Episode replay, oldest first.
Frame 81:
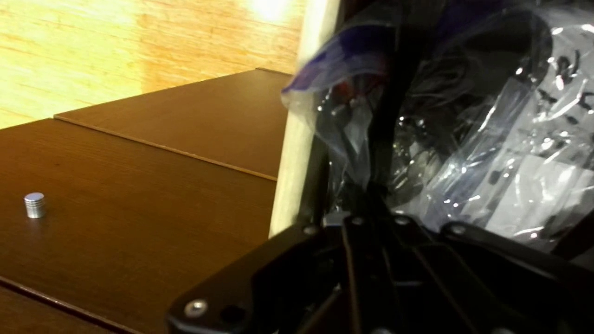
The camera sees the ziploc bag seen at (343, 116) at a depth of 13.8 centimetres.
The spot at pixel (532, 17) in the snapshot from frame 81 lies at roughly 14.9 centimetres from the camera.
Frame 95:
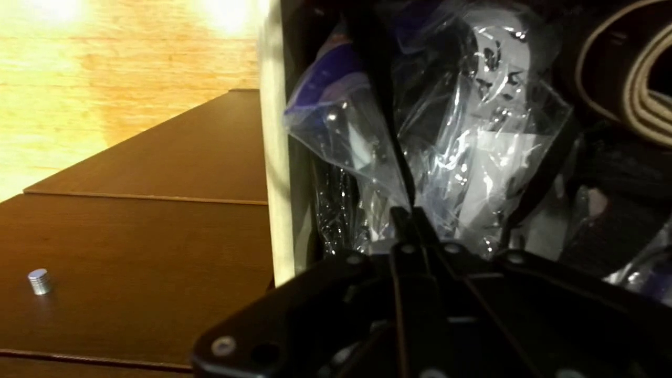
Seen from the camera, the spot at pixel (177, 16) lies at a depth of 107.9 centimetres.
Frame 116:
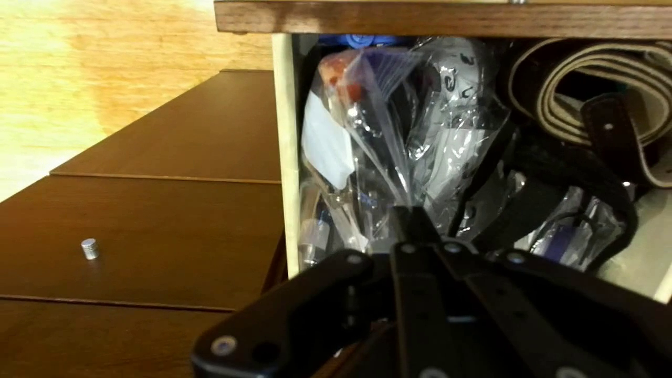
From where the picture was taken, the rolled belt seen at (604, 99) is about 25.9 centimetres away.
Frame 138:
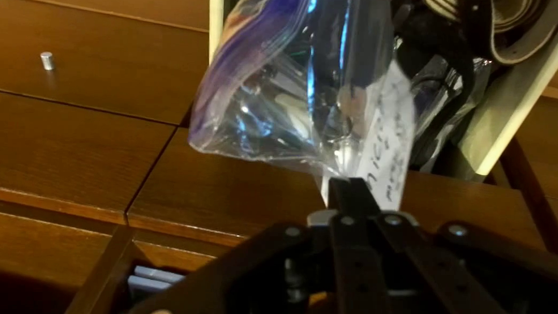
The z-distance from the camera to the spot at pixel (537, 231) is 35.0 centimetres.
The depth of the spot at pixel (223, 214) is 32.7 centimetres.
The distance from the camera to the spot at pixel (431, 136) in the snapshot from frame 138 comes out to 38.7 centimetres.
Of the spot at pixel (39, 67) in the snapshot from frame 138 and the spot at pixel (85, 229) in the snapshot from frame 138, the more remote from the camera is the spot at pixel (39, 67) in the snapshot from frame 138.
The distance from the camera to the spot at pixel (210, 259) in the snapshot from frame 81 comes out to 26.0 centimetres.
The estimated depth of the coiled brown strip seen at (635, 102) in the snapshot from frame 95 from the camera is 18.9 centimetres.
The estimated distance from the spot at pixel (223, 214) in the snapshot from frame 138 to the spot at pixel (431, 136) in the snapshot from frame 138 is 21.5 centimetres.
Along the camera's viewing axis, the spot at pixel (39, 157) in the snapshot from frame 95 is 134.5 centimetres out.
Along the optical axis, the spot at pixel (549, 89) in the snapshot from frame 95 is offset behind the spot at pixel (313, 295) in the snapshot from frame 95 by 12.1 centimetres.
